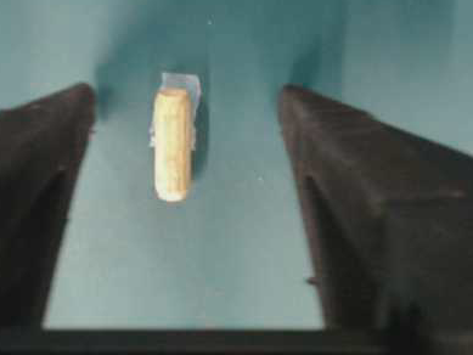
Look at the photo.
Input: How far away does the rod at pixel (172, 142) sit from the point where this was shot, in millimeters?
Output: 174 mm
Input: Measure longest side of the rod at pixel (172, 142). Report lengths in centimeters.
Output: 2.6 cm
